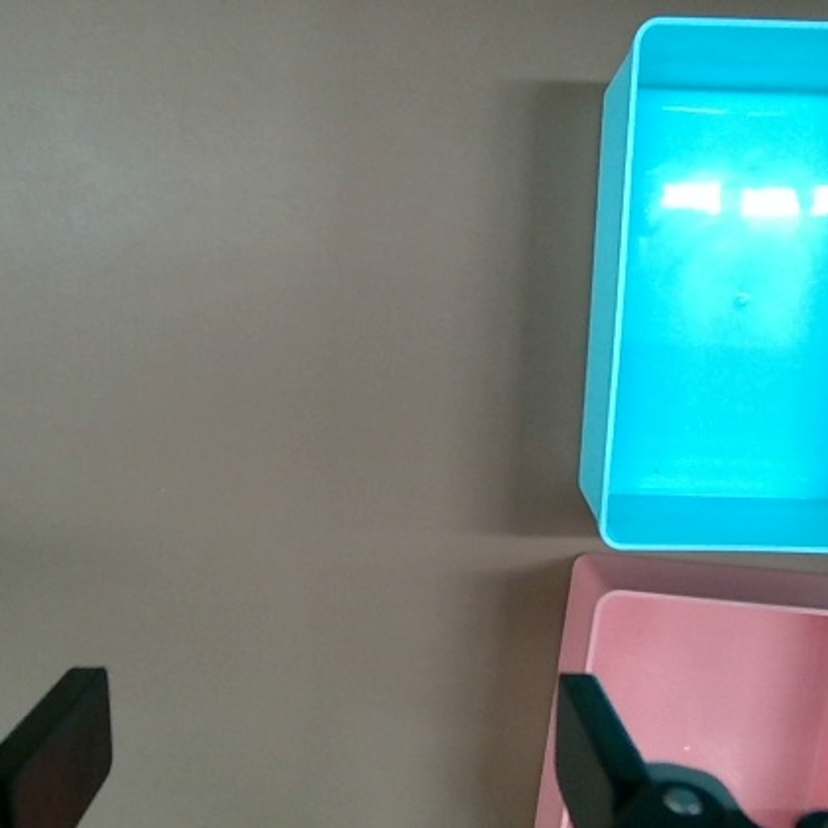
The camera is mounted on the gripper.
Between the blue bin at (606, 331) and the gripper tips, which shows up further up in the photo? the blue bin at (606, 331)
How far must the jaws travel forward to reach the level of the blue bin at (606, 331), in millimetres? 341 mm
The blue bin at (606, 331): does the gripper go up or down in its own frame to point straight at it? up
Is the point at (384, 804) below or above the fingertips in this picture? below
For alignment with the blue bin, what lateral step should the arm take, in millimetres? right: 155 mm
